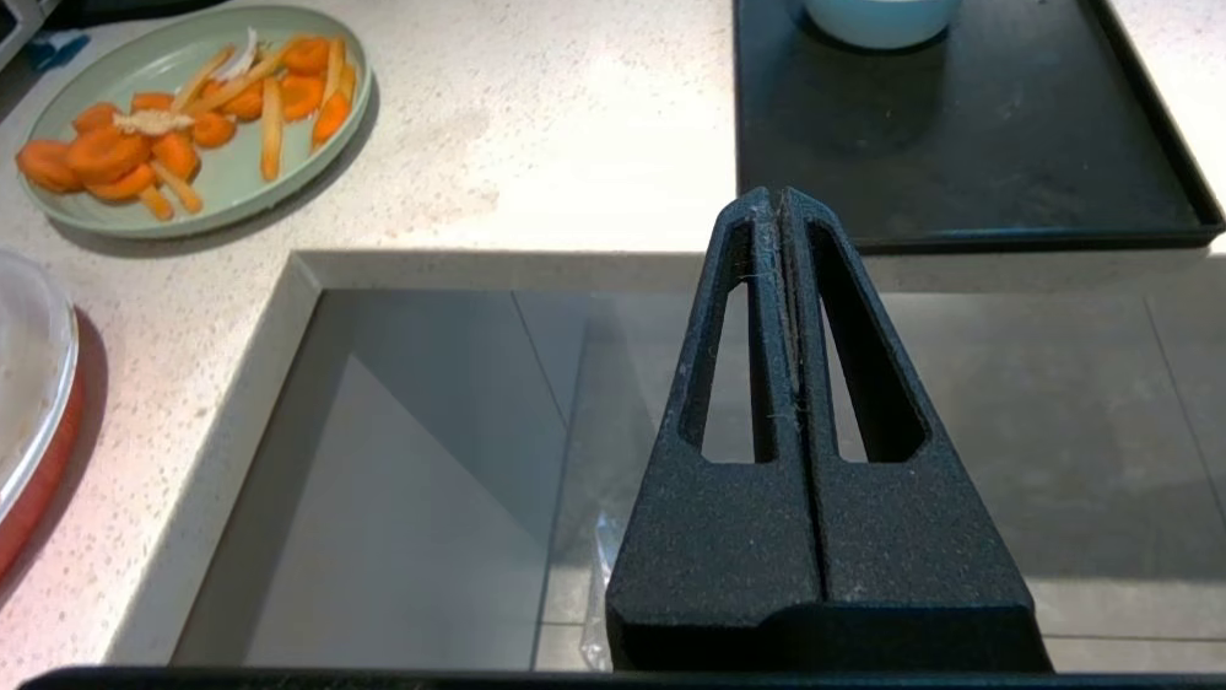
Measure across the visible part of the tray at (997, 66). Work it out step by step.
True span ≈ 25.3 cm
Opposite edges: (735, 72), (1142, 64)
Apparent span = √((1142 - 735)² + (72 - 64)²) = 407 px
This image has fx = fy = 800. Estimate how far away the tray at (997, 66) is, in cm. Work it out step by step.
Distance from the camera = focal length · true span / apparent span = 800 · 25.3 / 407 = 49.7 cm
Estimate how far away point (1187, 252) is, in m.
0.42
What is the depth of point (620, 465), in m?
1.20
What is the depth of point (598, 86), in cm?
51.3
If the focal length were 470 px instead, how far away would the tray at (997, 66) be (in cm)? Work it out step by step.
Distance from the camera = focal length · true span / apparent span = 470 · 25.3 / 407 = 29.2 cm
